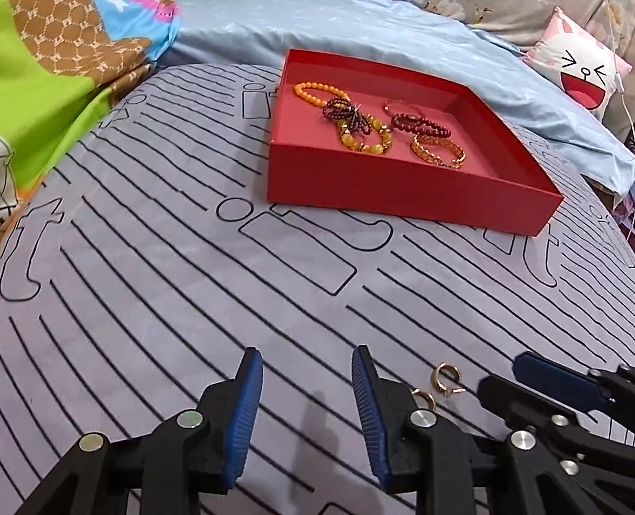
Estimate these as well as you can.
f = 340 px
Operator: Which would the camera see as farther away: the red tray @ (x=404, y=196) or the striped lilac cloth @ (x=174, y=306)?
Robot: red tray
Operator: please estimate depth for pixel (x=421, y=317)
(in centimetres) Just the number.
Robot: 19.4
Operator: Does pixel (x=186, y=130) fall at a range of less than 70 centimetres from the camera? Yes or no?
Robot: Yes.
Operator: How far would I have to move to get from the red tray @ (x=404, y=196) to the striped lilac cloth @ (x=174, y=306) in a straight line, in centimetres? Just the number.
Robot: 16.6
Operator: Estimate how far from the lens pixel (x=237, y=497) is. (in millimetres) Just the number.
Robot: 116
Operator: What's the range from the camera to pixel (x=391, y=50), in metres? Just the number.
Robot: 0.486
